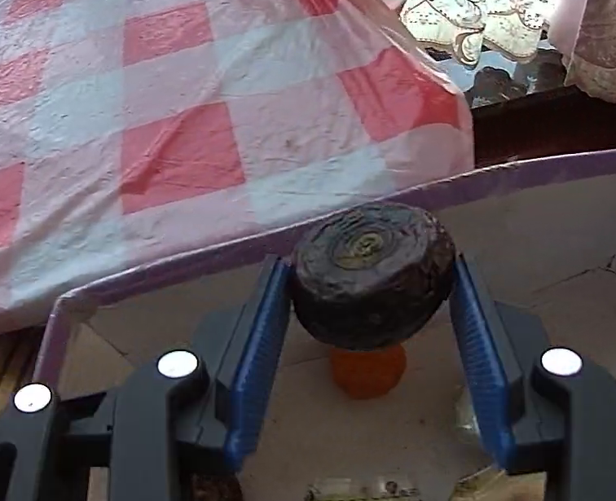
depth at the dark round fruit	108 millimeters
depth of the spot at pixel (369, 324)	108 millimeters
